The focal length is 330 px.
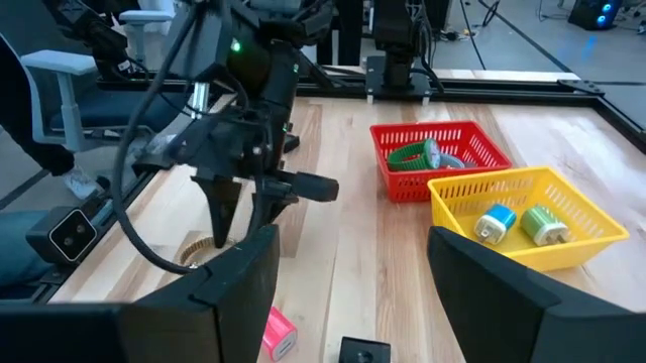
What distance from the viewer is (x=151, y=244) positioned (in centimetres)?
37.4

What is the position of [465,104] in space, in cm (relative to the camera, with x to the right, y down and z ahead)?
(27.8, -15.4, 63.5)

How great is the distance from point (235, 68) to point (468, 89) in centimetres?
55.1

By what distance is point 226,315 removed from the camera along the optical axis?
0.063 metres

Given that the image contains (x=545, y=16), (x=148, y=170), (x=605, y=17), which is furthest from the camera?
(x=545, y=16)

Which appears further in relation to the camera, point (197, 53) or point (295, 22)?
point (295, 22)

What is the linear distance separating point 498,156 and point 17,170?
244.7 centimetres

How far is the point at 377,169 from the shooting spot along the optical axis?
1.563 ft

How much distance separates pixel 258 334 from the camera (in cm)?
8.4

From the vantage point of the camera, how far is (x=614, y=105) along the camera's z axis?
578 millimetres

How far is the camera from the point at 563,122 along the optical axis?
572 mm

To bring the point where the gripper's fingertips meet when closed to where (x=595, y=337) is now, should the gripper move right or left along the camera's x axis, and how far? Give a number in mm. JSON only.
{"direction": "right", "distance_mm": 29}

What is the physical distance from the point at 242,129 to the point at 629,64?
13.708 feet

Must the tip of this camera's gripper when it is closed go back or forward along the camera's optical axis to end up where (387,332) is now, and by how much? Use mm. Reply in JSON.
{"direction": "forward", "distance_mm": 181}

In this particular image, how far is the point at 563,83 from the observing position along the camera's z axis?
649mm

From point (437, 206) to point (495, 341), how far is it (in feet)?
0.958

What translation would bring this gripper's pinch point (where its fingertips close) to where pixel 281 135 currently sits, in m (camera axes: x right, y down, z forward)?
(-0.051, -0.065, 0.210)

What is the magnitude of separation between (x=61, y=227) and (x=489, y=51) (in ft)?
12.784

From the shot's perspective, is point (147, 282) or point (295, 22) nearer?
point (295, 22)

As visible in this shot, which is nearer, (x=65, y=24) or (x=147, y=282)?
(x=147, y=282)

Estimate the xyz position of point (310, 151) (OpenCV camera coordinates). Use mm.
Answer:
(-20, -49, 515)

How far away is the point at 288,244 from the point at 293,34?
0.218 m

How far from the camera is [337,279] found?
0.333 m

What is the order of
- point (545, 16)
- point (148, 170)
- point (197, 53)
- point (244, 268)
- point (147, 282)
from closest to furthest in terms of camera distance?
point (244, 268) → point (197, 53) → point (147, 282) → point (148, 170) → point (545, 16)

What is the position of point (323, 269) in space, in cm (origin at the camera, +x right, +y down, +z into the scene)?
(0.1, 9.1, 34.3)

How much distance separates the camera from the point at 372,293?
320 millimetres

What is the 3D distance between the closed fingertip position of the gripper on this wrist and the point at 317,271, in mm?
244
